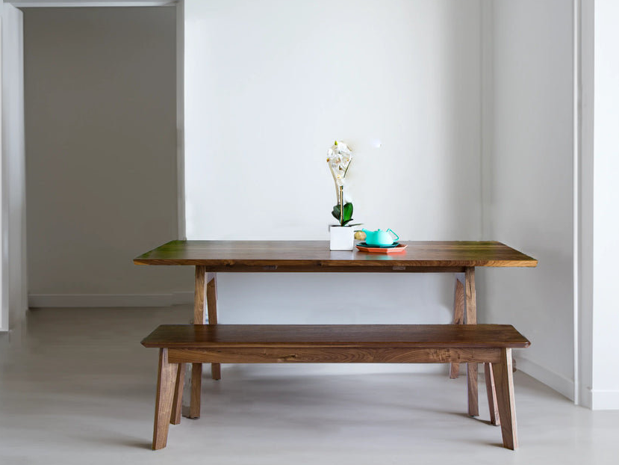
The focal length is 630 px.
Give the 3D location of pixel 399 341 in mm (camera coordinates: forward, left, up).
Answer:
(2498, -360, -433)

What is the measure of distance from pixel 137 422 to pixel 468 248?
1.84m

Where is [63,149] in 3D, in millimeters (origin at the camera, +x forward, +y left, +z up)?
(6375, 2428, 818)

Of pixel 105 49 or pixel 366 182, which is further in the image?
pixel 105 49

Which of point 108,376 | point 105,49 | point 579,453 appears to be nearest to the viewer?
point 579,453

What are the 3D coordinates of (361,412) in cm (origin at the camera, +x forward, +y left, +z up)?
(310, -26, -89)

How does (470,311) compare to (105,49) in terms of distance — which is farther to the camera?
(105,49)

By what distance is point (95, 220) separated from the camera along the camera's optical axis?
21.0 feet

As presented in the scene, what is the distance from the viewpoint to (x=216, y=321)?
144 inches

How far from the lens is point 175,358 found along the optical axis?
2563 millimetres

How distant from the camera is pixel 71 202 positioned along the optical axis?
6.41 metres

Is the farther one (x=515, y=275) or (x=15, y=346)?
(x=15, y=346)

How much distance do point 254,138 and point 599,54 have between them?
207 cm

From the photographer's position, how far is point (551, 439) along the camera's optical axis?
8.71 feet

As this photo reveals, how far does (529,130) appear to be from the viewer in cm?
359

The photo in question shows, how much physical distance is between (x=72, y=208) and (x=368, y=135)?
365 cm

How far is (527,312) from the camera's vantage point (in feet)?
12.0

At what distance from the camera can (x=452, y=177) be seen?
4.03 m

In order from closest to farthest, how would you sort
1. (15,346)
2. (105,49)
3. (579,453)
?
(579,453), (15,346), (105,49)

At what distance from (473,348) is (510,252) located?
0.77 m

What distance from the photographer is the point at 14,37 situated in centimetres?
463

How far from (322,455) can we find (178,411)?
764 mm

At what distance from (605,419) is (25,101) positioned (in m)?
5.88
